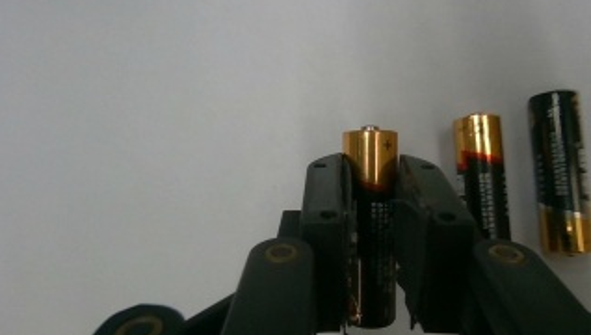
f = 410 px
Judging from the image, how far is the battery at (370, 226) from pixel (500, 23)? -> 9.0 cm
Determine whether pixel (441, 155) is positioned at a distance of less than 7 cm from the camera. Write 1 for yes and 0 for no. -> 0
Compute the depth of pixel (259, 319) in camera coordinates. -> 5.5 cm
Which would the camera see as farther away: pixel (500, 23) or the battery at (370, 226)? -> Pixel (500, 23)
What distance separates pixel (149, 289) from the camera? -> 13.1 cm
